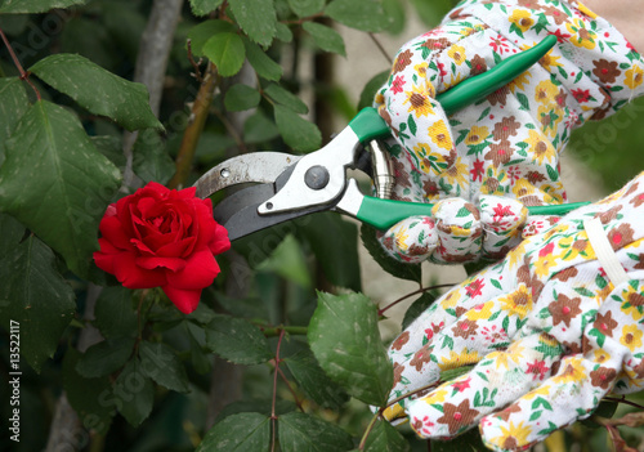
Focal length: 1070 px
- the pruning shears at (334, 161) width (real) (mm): 52
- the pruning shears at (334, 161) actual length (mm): 203
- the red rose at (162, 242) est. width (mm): 63
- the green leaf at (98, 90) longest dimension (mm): 68
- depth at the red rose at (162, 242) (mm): 532
